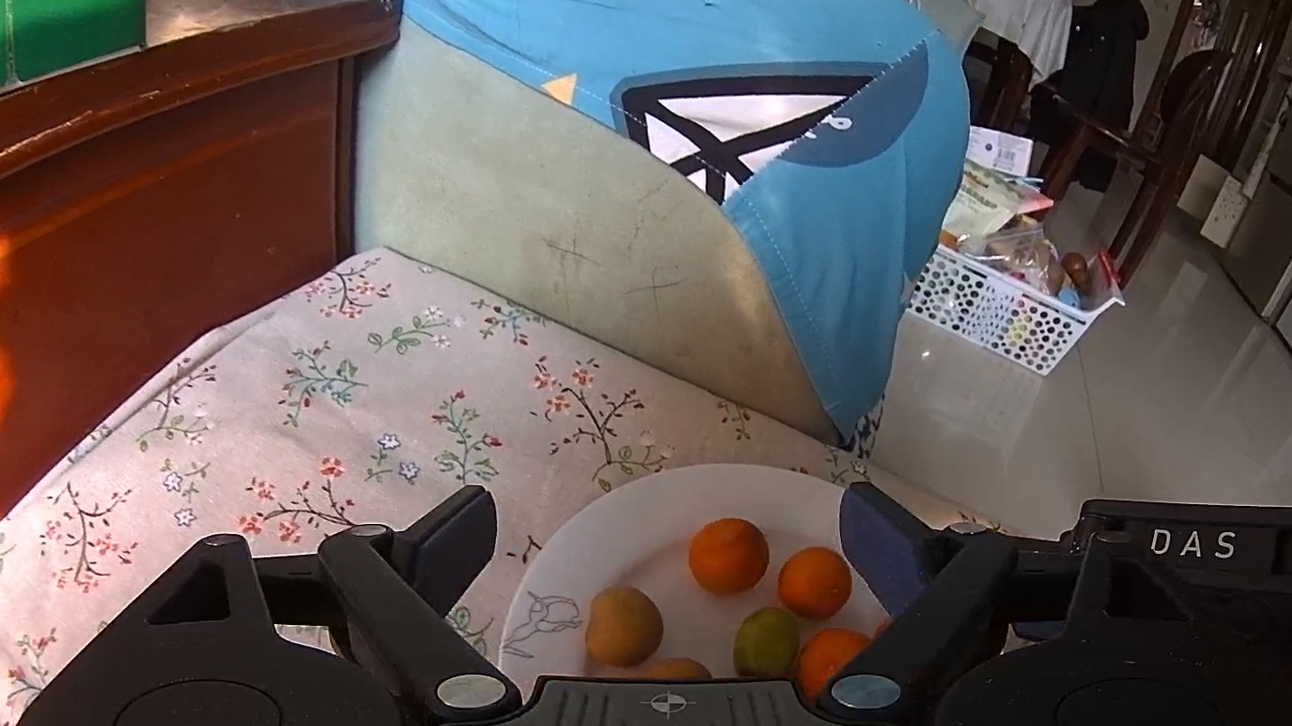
In a left-to-right mirrored copy of this picture, which half holds the part of the floral cloth at pixel column 386, row 387: right or left?
[1] right
[2] left
Answer: 1
Would a gripper entering from the right border of the photo reach the floral cloth at pixel column 386, row 387 sooner than one entering from the left border?
[1] no
[2] yes
Answer: 1
